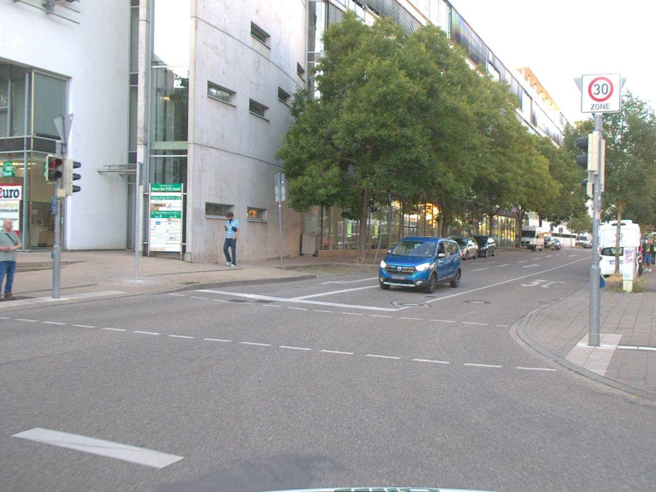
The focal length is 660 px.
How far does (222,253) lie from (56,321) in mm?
13404

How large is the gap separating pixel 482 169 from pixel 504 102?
4521mm

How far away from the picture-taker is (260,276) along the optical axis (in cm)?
2312

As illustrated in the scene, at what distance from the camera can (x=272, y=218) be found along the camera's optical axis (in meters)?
30.1

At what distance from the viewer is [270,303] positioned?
16.9 metres

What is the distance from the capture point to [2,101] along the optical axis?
25.6 metres

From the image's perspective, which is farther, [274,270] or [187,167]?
[187,167]

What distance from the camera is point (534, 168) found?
50.6m

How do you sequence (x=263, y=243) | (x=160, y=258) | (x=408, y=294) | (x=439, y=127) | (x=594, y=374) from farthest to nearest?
(x=263, y=243) > (x=439, y=127) > (x=160, y=258) > (x=408, y=294) > (x=594, y=374)

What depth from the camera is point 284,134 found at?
31580 millimetres

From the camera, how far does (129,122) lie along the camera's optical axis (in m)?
28.3

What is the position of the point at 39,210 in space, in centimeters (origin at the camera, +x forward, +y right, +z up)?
(2813, -1207, 140)

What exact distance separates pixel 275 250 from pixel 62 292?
14.9 m

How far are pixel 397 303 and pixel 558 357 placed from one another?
28.2ft

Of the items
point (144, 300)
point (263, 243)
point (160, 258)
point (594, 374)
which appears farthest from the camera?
point (263, 243)

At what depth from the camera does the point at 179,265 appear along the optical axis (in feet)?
76.2

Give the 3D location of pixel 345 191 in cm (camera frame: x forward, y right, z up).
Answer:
(2915, 76, 228)

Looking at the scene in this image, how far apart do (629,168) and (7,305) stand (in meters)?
21.6

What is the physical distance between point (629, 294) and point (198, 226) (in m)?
15.0

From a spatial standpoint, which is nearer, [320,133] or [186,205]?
[186,205]

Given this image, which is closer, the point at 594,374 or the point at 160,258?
the point at 594,374

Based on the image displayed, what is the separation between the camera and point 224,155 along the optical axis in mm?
25812

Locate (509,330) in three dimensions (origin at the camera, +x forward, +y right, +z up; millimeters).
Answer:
(12995, 3600, -1600)
